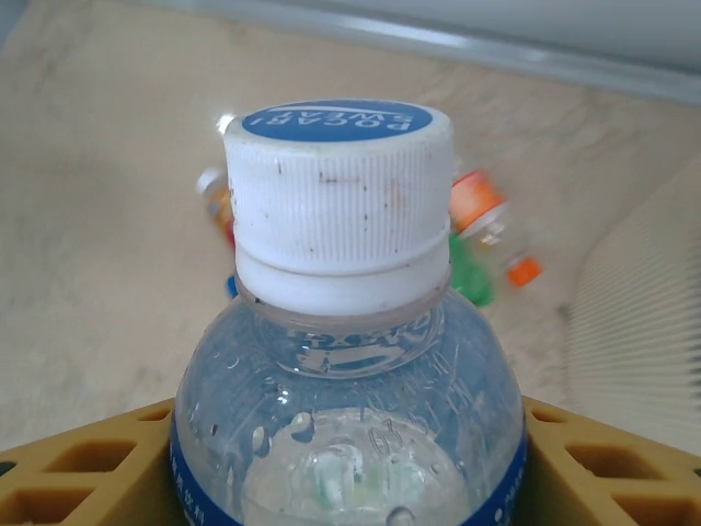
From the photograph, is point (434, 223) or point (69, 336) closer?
point (434, 223)

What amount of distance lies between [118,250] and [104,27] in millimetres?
332

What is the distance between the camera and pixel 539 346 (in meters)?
0.42

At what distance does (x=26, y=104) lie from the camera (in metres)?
0.56

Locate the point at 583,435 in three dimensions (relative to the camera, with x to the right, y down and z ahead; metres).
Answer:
(0.040, 0.030, 0.073)

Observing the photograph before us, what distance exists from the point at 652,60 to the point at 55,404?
0.80 m

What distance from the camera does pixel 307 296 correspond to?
63 millimetres

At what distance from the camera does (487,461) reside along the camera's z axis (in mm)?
66

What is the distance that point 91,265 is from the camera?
1.601 feet

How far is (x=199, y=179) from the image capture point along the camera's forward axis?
0.46m

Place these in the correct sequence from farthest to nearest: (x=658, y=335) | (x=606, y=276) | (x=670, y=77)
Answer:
(x=670, y=77), (x=606, y=276), (x=658, y=335)

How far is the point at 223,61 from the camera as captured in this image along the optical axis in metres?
0.55

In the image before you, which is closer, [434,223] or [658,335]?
[434,223]

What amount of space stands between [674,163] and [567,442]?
1.689 feet

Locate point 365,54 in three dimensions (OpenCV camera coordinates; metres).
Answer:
(0.022, -0.256, 0.534)

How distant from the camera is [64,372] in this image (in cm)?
45.6

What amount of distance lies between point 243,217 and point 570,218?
1.516 feet

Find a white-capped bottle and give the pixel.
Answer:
[342, 197]
